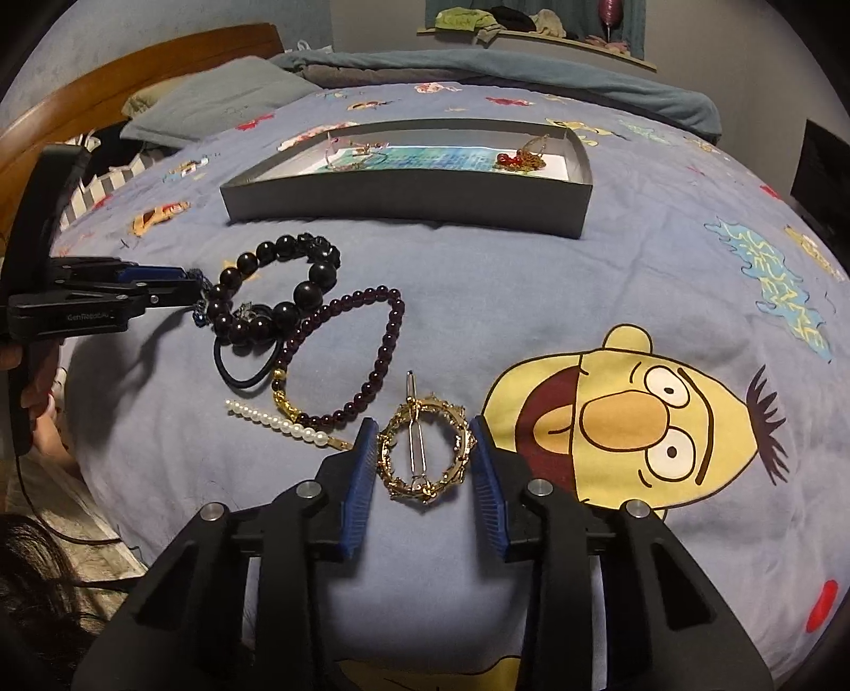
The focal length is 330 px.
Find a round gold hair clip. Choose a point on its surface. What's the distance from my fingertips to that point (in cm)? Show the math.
Where the fingertips would meet: pixel (422, 438), depth ≈ 12.9 cm
Round gold hair clip: pixel (420, 488), depth ≈ 10.3 cm
Ahead = object depth - fingertip depth = 10.3 - 12.9 = -2.6 cm
Right of the fingertips ≈ -0.1 cm
Down from the fingertips ≈ 1.1 cm
Total distance = √(ahead² + right² + down²) = √((-2.6)² + (-0.1)² + 1.1²) = 2.8 cm
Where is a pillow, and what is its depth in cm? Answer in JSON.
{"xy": [207, 109], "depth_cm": 60.2}
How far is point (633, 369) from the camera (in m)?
0.116
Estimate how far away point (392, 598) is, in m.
0.083
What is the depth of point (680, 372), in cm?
11.1
